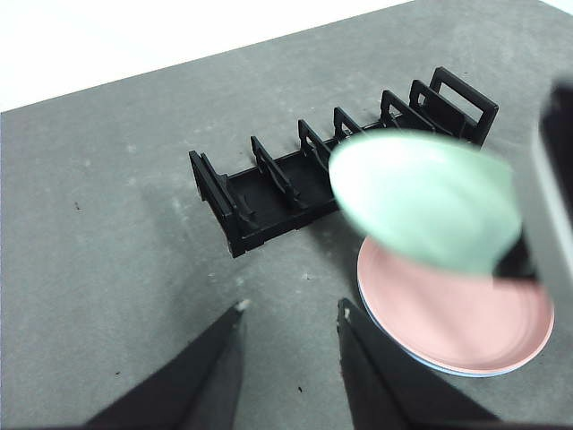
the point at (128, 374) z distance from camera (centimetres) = 40
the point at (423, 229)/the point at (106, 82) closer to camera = point at (423, 229)
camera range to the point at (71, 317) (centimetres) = 44
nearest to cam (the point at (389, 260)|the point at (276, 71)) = point at (389, 260)
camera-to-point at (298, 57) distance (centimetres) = 79
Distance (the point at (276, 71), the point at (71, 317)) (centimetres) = 53
